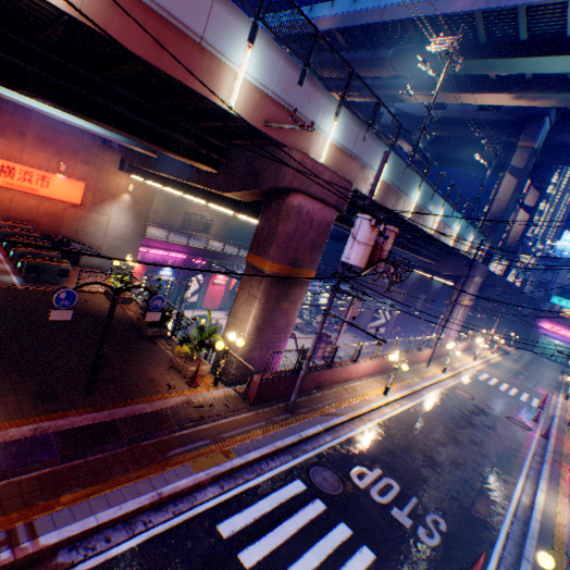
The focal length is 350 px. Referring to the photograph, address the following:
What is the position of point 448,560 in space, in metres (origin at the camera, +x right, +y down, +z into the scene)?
(4.23, 7.19, 9.76)

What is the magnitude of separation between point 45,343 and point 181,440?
603 cm

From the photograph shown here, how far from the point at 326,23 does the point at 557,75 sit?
19515mm

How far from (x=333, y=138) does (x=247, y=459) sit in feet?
40.0

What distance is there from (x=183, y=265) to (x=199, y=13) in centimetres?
2934

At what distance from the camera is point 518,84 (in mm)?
30031

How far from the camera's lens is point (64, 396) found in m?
9.48

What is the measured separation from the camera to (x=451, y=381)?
2656 cm

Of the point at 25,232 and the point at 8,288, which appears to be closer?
the point at 8,288

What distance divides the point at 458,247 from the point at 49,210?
32.7 metres

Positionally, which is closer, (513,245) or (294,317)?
(294,317)

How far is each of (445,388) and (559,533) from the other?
467 inches

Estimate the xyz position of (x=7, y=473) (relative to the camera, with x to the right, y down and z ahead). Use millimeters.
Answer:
(-5734, 3868, 6978)

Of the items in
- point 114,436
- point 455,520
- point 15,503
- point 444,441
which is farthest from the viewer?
point 444,441

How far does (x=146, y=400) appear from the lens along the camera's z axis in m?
10.6

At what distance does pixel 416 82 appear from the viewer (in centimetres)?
3510

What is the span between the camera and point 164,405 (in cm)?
1068

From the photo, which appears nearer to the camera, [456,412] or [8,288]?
[8,288]

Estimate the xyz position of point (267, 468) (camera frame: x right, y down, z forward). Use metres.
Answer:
(-0.57, 5.34, 10.43)

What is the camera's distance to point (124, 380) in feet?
36.9

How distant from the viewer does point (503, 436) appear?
19641mm

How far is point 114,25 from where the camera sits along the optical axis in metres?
7.39

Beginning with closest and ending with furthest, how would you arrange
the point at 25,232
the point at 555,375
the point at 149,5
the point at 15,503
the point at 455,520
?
the point at 15,503 → the point at 149,5 → the point at 455,520 → the point at 25,232 → the point at 555,375
